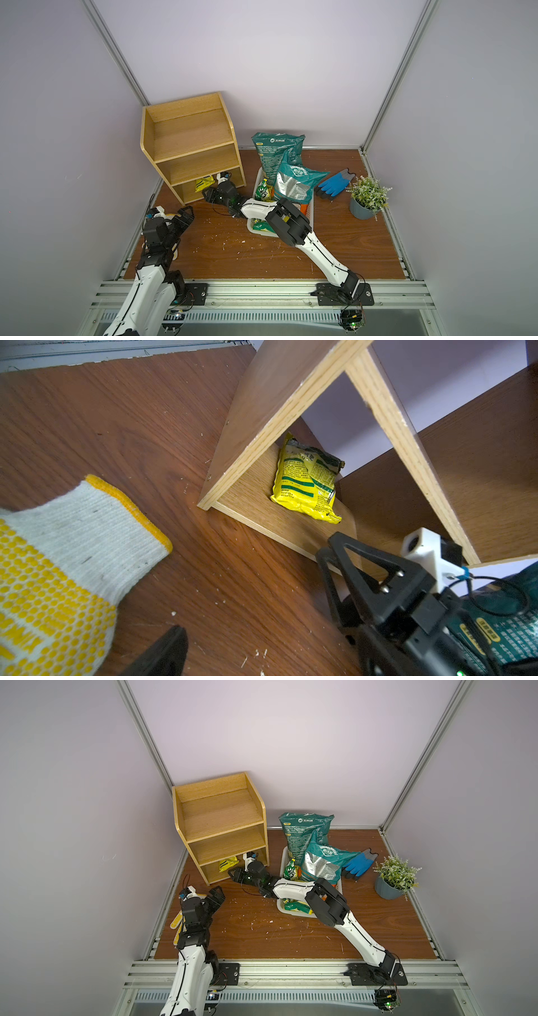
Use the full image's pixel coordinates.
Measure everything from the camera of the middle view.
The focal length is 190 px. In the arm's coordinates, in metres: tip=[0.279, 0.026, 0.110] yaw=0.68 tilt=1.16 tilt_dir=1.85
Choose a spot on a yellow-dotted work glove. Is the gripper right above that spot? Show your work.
Yellow-dotted work glove: at (58, 561)
Going straight down, the gripper lands at: (190, 628)
Error right in the picture ≈ -0.093 m
Error up in the picture ≈ 0.031 m
Picture right, in the arm's axes = (cos(yaw), sin(yaw)) = (cos(0.68), sin(0.68)) = (0.778, 0.629)
Picture up, in the arm's axes = (-sin(yaw), cos(yaw)) = (-0.629, 0.778)
Move = error right × picture right + error up × picture up = -0.093 × (0.778, 0.629) + 0.031 × (-0.629, 0.778) = (-0.092, -0.034) m
New position = tip + move = (0.279, 0.026) + (-0.092, -0.034) = (0.187, -0.008) m
Length of the move = √((-0.092)² + (-0.034)²) = 0.098 m
Lined up (within 0.02 m)? 0.098 ≥ 0.02, so no
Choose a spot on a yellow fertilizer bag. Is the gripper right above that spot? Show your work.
Yellow fertilizer bag: at (307, 479)
Going straight down, the gripper lands at: (190, 628)
Error right in the picture ≈ 0.106 m
Error up in the picture ≈ 0.171 m
Picture right, in the arm's axes = (cos(yaw), sin(yaw)) = (cos(0.68), sin(0.68)) = (0.778, 0.629)
Picture up, in the arm's axes = (-sin(yaw), cos(yaw)) = (-0.629, 0.778)
Move = error right × picture right + error up × picture up = 0.106 × (0.778, 0.629) + 0.171 × (-0.629, 0.778) = (-0.025, 0.200) m
New position = tip + move = (0.279, 0.026) + (-0.025, 0.200) = (0.254, 0.226) m
Length of the move = √((-0.025)² + 0.200²) = 0.202 m
Lined up (within 0.02 m)? 0.202 ≥ 0.02, so no
